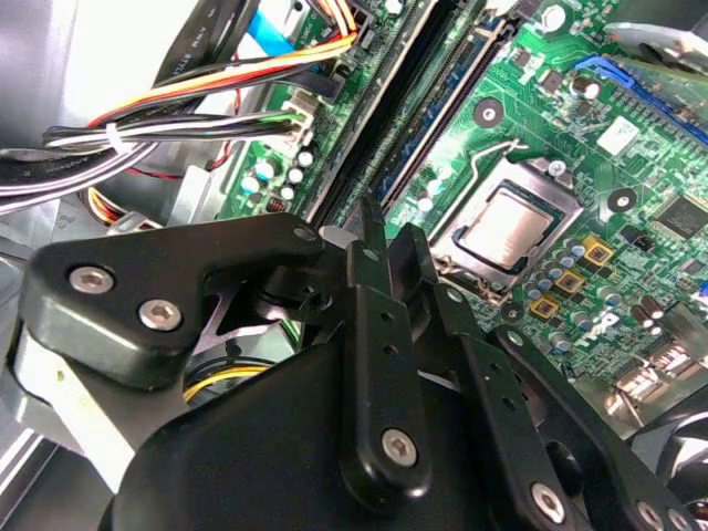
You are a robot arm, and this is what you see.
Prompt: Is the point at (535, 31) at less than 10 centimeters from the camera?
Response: No

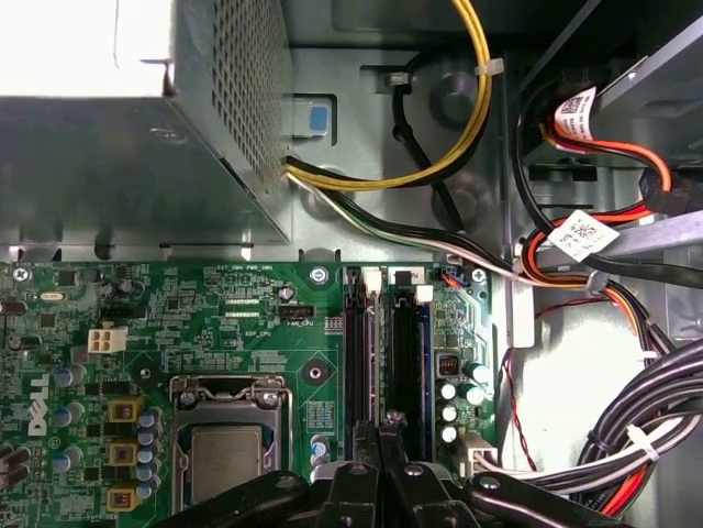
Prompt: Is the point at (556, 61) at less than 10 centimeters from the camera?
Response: No

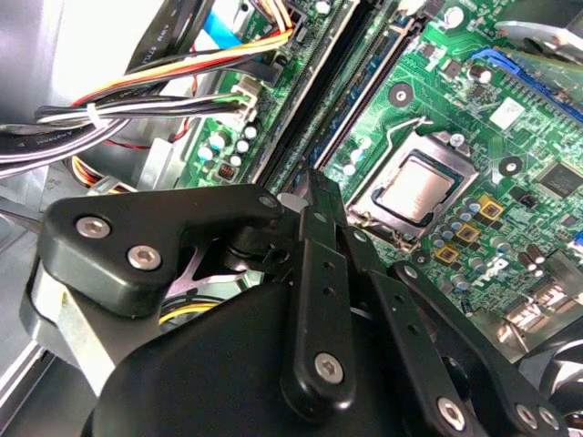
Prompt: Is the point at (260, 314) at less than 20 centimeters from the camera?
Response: Yes

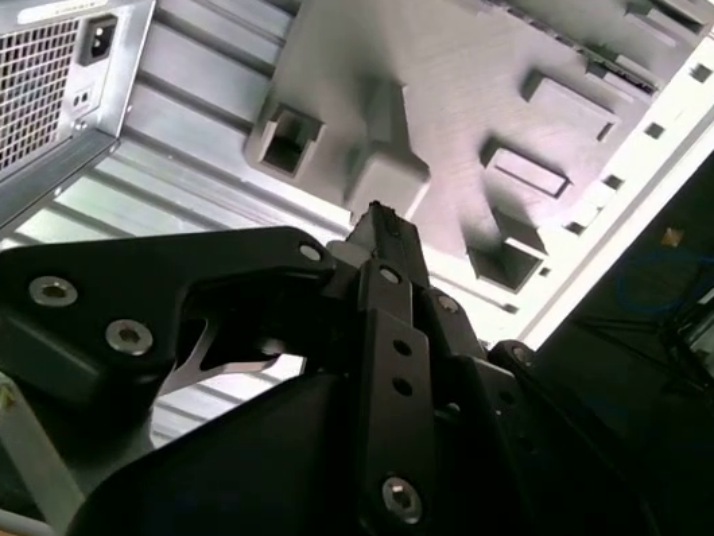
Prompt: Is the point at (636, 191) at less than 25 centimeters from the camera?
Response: No

